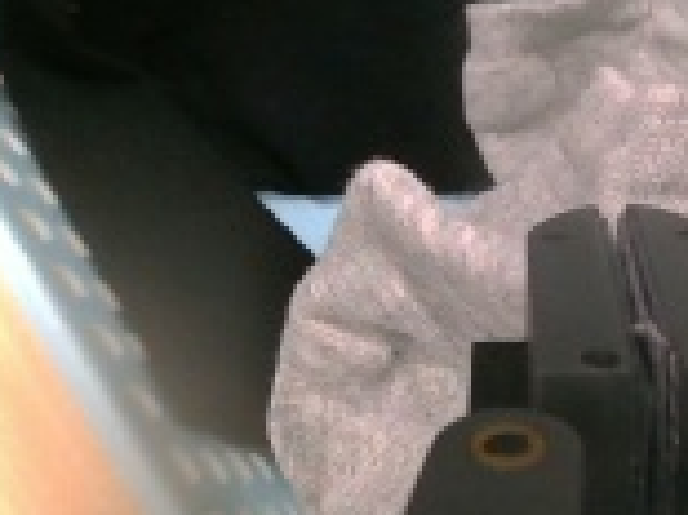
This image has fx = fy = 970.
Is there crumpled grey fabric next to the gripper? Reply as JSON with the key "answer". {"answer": "yes"}
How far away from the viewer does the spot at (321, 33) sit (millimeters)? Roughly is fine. Roughly 275 millimeters from the viewpoint.
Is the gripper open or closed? Closed, or nearly so
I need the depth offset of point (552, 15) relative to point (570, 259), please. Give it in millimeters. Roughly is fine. It's 134 millimeters farther away.
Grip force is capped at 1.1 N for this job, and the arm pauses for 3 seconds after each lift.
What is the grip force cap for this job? The grip force is capped at 1.1 N.
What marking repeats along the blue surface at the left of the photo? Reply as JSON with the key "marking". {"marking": "rows of small pale dashes"}
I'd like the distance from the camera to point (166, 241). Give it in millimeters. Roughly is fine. 245 millimeters.
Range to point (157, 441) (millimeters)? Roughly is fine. Depth: 191 millimeters.
